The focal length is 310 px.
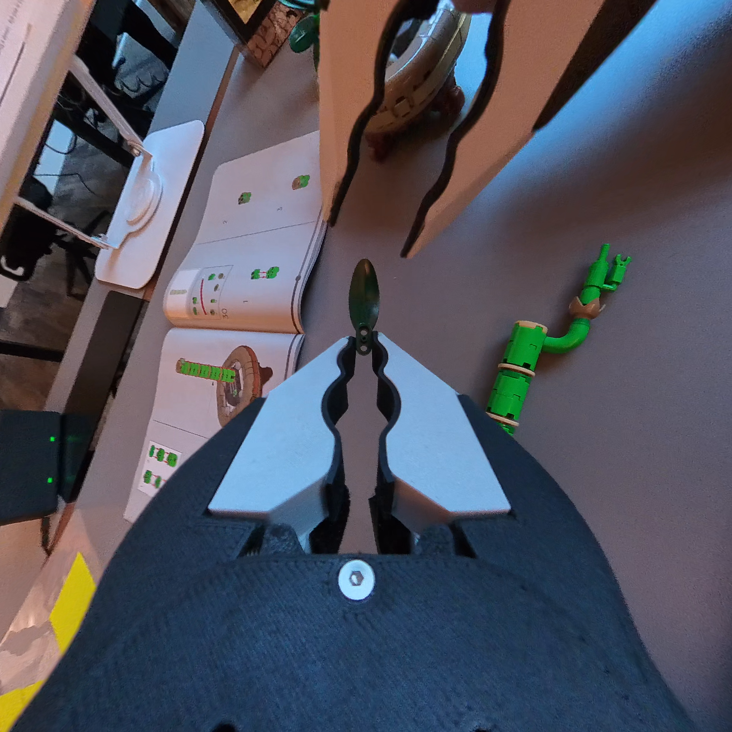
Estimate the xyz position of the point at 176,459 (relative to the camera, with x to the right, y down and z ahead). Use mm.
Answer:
(-173, 86, 281)

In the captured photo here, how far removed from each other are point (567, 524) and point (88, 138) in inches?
85.23

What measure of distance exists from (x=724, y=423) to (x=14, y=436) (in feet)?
1.991

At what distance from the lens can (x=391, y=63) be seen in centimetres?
18.2

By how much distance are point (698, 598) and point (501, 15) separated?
8.49 inches

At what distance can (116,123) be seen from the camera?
1.232 ft

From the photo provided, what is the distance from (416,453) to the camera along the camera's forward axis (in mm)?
77

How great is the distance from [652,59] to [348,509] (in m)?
0.305

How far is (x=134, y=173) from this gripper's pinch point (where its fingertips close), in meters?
0.513

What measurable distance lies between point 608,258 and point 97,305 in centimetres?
56.5

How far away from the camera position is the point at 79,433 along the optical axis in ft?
1.232

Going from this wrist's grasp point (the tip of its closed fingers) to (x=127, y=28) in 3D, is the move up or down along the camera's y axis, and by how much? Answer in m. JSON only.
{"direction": "up", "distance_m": 1.823}

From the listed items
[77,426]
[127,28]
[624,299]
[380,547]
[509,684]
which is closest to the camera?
[509,684]

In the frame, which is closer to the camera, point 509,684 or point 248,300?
point 509,684

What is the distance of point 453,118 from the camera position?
0.216m

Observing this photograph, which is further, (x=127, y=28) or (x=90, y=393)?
(x=127, y=28)

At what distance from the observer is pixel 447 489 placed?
68 mm

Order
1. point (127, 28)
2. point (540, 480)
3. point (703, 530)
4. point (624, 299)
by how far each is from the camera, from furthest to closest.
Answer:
point (127, 28), point (624, 299), point (703, 530), point (540, 480)

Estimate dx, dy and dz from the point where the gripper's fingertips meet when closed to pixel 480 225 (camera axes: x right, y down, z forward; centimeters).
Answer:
(7.2, -7.3, 3.9)

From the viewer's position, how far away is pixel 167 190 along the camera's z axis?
0.387m

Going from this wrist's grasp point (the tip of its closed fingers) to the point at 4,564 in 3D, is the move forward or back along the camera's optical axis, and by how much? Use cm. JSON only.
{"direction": "forward", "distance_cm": 24.9}

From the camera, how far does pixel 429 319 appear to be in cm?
19.5

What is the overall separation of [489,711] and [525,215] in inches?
8.20

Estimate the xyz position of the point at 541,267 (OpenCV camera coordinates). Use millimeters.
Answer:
(97, -54, 170)

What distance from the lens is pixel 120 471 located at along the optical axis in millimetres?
320

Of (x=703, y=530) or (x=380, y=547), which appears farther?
(x=380, y=547)

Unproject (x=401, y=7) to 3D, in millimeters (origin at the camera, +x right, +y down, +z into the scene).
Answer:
(11, -107, 91)
